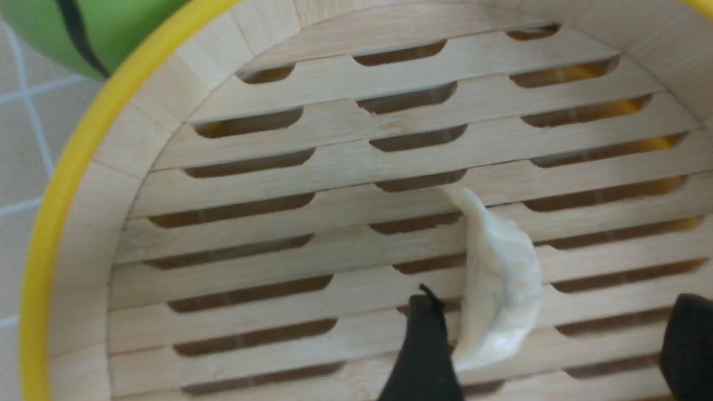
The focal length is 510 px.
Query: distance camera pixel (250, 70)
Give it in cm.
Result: The z-distance from the camera to pixel (250, 70) is 16.6 cm.
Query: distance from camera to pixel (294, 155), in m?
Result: Pixel (294, 155) is at a depth of 0.165 m.
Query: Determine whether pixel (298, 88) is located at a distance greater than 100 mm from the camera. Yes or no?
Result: Yes.
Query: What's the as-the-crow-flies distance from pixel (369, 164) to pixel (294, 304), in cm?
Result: From pixel (369, 164) to pixel (294, 304) it is 5.1 cm.
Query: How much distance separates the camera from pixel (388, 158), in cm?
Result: The distance from the camera to pixel (388, 158) is 16.5 cm.
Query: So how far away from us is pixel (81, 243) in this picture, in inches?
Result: The distance from the camera to pixel (81, 243) is 6.1 in.
